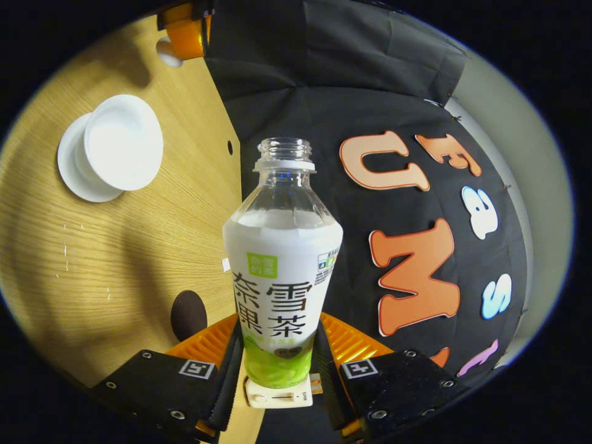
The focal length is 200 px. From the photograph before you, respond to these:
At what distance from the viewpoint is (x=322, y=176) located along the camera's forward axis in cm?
62.3

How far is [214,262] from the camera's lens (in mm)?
341

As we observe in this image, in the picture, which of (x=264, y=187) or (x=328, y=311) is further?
(x=328, y=311)

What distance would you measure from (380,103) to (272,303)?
1.032m

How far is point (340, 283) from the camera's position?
20.36 inches

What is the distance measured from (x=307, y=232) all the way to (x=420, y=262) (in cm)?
58.7

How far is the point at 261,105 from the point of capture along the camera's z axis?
70.1 centimetres

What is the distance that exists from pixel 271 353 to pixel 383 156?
2.391ft

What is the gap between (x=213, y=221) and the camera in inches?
15.14

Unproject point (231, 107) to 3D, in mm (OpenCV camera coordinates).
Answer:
(-273, -588, 712)

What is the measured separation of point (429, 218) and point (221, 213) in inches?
24.94

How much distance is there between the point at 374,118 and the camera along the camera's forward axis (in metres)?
0.691

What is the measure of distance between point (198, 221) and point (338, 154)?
0.528 metres

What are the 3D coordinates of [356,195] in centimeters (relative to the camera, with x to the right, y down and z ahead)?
(18.9, -9.5, 59.4)

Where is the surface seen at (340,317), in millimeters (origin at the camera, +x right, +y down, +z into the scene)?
(133, 304, 487)

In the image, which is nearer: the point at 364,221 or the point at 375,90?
the point at 364,221

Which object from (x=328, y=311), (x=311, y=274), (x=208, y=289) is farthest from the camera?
(x=328, y=311)

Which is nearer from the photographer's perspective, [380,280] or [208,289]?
[208,289]

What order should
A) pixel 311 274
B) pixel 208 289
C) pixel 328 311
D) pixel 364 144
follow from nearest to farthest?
pixel 311 274 → pixel 208 289 → pixel 328 311 → pixel 364 144

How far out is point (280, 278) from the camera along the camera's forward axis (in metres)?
0.079

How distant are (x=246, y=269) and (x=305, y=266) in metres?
0.026

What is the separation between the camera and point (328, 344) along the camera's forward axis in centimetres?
9.2

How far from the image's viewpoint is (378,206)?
1.888ft
